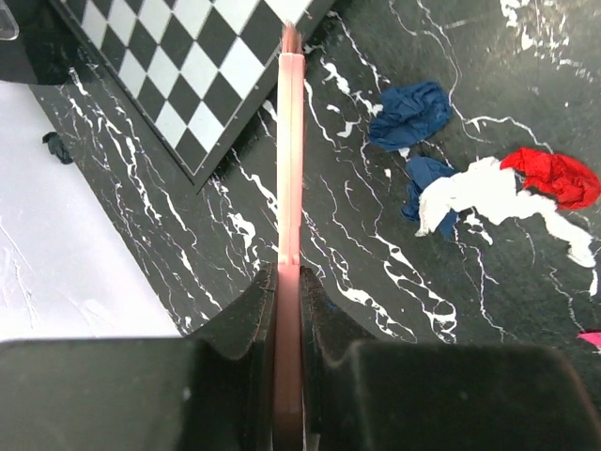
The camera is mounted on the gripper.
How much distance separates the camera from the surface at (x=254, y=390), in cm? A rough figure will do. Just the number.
7
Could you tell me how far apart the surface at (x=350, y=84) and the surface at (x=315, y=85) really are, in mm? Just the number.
32
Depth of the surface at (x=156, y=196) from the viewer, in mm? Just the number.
468
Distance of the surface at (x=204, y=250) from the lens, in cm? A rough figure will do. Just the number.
45
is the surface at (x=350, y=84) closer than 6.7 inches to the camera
no
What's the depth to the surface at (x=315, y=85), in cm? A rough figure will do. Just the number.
30
